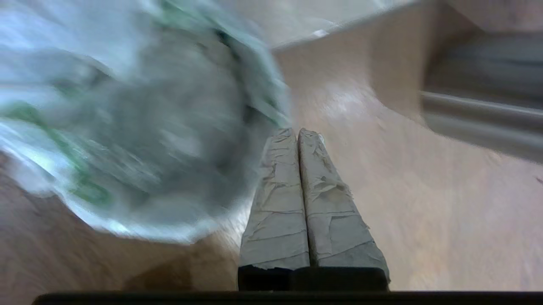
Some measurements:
Camera-wise, the surface at [471, 136] or the surface at [490, 275], which is closer? -> The surface at [471, 136].
Tell me how far into the scene the surface at [324, 86] sits, measured from the camera. I need it in mm. No need to be exact. -> 538mm.
Is the surface at [20, 284] further back in the scene than the surface at [488, 170]? -> No.
Estimate the distance from the camera to the surface at [376, 180]. I need it in mm. No need to be exact. -> 638mm.
What's the z-distance of the surface at [399, 128] from the camera, in mm? No need to be exact. -> 608mm.
